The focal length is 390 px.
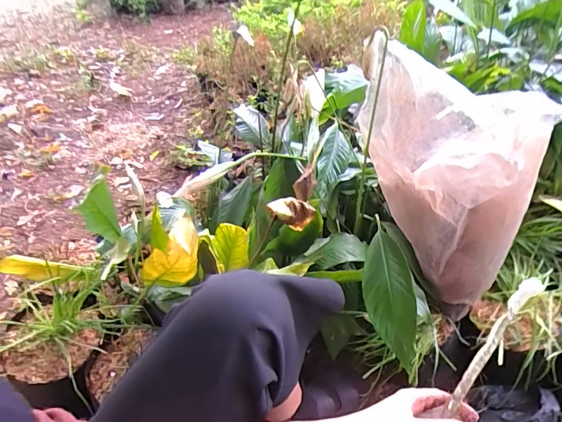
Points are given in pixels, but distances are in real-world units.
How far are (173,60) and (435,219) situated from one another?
2.100m

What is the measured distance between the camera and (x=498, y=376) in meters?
0.672

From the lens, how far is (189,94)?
5.921 ft

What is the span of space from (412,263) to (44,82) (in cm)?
244.9

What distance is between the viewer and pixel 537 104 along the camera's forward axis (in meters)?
0.404

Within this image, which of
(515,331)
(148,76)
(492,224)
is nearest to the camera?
(492,224)

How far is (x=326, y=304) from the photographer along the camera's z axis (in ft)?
1.516

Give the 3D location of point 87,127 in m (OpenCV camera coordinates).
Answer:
(-0.829, -0.359, 1.716)

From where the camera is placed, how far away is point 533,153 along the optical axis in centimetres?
46.3

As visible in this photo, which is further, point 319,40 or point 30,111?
point 30,111

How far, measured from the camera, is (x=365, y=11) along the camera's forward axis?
1508 mm

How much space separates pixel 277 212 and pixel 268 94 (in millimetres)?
933

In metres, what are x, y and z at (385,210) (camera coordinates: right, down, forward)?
(0.225, 0.000, 0.823)

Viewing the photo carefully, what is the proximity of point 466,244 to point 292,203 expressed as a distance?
272 mm

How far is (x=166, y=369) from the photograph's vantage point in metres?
0.363

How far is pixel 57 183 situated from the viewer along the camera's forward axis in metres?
1.382

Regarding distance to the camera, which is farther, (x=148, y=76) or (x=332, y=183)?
(x=148, y=76)

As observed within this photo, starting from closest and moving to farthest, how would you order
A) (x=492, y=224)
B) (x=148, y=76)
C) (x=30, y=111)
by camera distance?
(x=492, y=224) → (x=30, y=111) → (x=148, y=76)

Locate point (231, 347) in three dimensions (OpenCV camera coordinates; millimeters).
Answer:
(-45, 126, 361)

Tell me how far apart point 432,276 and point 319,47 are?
121.1 cm

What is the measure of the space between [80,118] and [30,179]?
504 mm

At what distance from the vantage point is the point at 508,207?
513mm
